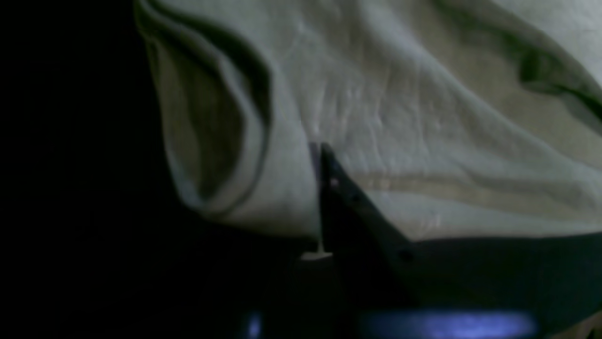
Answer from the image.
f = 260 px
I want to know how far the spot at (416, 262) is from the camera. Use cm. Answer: approx. 5.9 cm
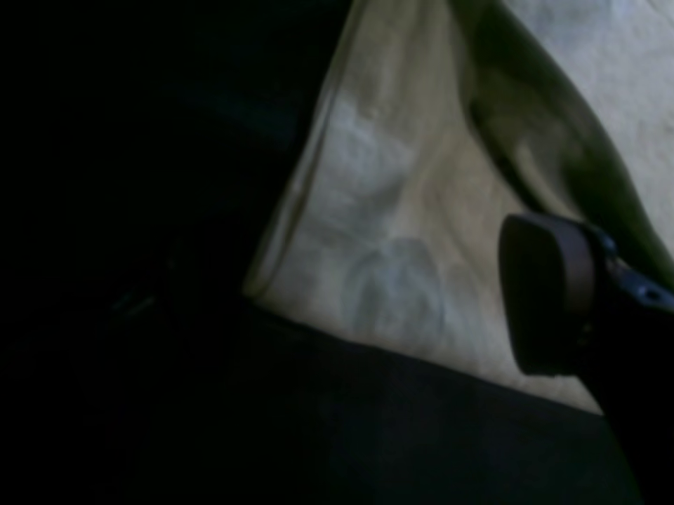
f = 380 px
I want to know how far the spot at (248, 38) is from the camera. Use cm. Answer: approx. 12.4 cm
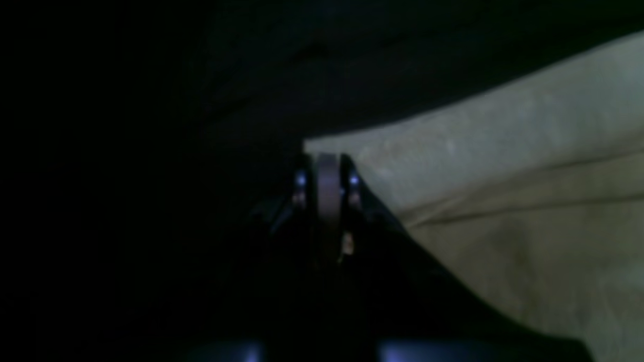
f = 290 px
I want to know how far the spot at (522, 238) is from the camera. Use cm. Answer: approx. 16.6 cm
